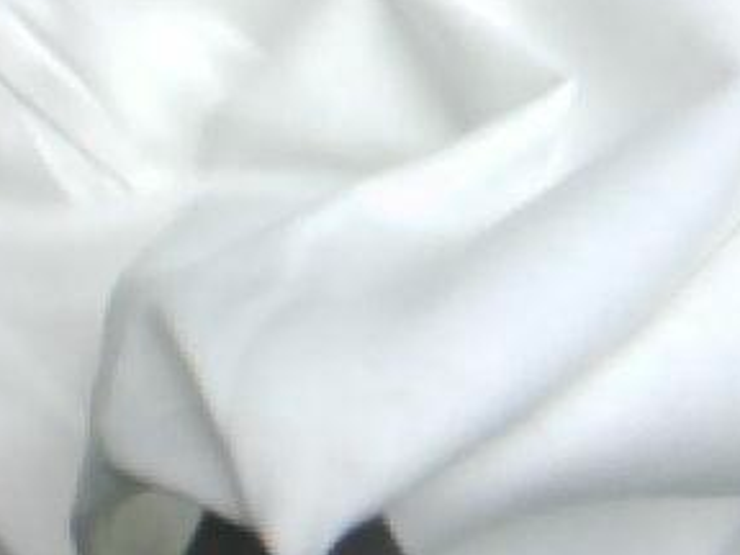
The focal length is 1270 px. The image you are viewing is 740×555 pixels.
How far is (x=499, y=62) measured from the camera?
0.22 m

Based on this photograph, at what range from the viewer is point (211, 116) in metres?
0.23

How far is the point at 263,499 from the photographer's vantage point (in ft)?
0.35

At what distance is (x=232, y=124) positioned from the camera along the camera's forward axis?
0.23m

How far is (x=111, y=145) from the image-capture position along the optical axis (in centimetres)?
22.3
